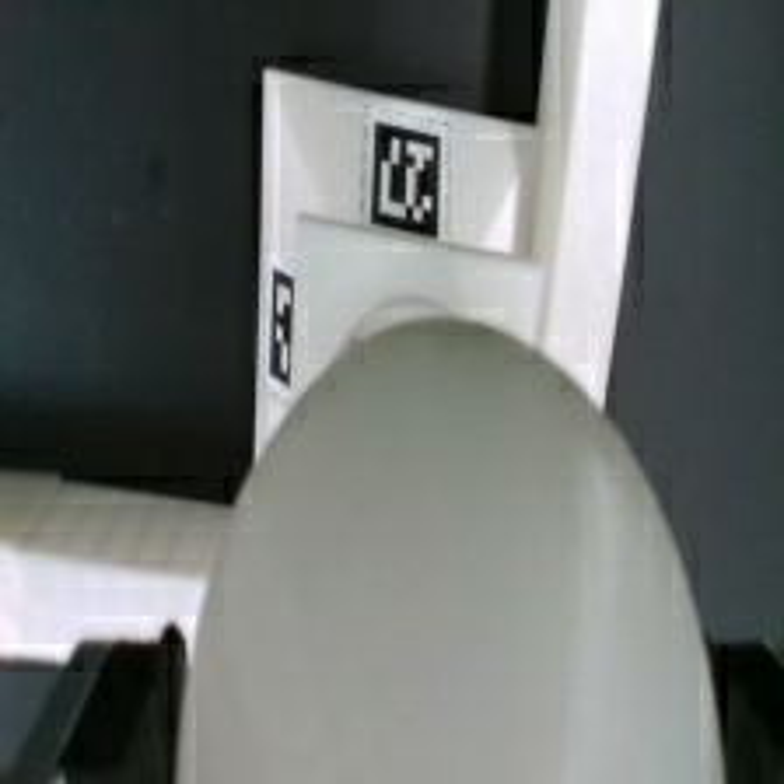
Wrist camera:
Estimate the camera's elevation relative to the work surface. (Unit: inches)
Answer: 7.3 inches
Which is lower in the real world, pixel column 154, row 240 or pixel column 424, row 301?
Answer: pixel column 154, row 240
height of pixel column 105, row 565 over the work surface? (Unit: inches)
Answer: 1.1 inches
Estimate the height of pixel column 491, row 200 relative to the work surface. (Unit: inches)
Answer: 0.7 inches
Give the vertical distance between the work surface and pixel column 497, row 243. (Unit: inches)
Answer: 0.7 inches
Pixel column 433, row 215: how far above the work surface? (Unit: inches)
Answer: 0.8 inches
